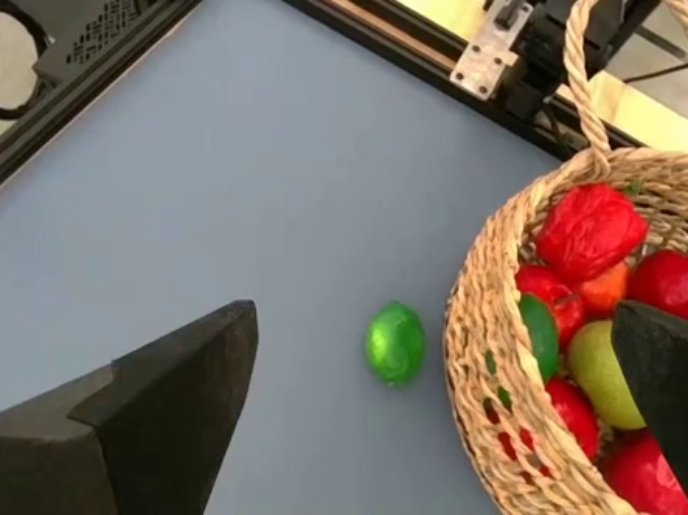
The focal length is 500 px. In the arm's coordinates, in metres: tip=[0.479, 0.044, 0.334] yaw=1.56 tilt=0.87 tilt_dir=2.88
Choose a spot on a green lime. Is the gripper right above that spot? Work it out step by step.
Green lime: at (395, 334)
Going straight down, the gripper lands at: (284, 456)
Gap right in the picture ≈ 0.076 m
Gap up in the picture ≈ 0.090 m
Picture right, in the arm's axes = (cos(yaw), sin(yaw)) = (cos(1.56), sin(1.56)) = (0.011, 1.000)
Picture up, in the arm's axes = (-sin(yaw), cos(yaw)) = (-1.000, 0.011)
Move = gap right × picture right + gap up × picture up = 0.076 × (0.011, 1.000) + 0.090 × (-1.000, 0.011) = (-0.089, 0.077) m
New position = tip + move = (0.479, 0.044) + (-0.089, 0.077) = (0.390, 0.121) m
Distance to move = √((-0.089)² + 0.077²) = 0.118 m
Lined up (within 0.02 m)? 0.118 ≥ 0.02, so no
